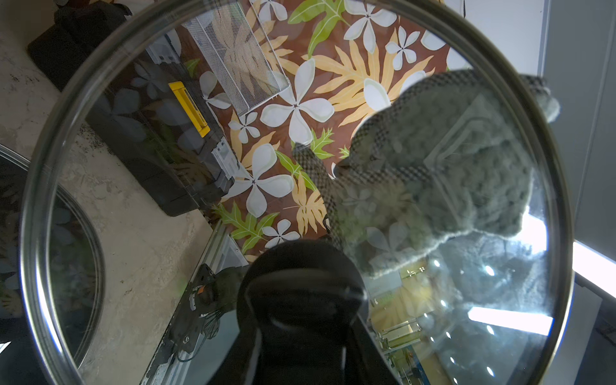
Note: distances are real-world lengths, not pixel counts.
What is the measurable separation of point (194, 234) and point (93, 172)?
0.28m

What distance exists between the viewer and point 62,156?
0.12m

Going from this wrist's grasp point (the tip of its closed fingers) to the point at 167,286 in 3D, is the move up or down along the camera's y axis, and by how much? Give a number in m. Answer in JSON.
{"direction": "down", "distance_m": 0.156}

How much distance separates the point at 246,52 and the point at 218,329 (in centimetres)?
70.8

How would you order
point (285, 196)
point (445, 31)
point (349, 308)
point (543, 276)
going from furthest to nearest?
point (285, 196)
point (543, 276)
point (445, 31)
point (349, 308)

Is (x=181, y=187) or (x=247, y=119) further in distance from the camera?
(x=247, y=119)

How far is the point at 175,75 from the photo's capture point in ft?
1.63

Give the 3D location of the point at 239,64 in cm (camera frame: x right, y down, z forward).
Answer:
(-18.6, -32.8, 60.3)

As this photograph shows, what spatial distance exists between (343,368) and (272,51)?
671mm

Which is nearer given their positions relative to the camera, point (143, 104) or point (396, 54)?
point (143, 104)

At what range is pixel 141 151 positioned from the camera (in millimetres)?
474

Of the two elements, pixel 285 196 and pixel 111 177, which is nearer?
pixel 111 177

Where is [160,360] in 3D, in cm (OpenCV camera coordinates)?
(-27.6, 30.6, 41.0)

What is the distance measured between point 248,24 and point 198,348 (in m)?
0.76

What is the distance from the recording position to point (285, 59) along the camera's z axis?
1.980ft

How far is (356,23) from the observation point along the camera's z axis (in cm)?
58.0

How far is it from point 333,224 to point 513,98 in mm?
115

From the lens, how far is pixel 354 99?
65.4 centimetres

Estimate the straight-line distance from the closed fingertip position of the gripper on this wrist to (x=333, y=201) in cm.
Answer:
6.7

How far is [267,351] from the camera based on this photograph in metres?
0.09

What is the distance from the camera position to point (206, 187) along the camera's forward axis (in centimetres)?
52.3

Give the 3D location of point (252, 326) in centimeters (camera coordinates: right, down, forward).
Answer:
(-1.9, 4.6, 7.7)

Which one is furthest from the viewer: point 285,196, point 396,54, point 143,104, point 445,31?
point 285,196

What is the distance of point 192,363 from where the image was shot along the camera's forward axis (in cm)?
46.8

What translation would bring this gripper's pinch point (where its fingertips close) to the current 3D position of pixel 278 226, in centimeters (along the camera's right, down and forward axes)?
(-10.3, 8.0, 72.2)

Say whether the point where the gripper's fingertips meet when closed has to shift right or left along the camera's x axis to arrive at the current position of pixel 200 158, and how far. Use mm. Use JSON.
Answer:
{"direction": "left", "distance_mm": 241}

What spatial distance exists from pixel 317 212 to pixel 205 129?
0.45m
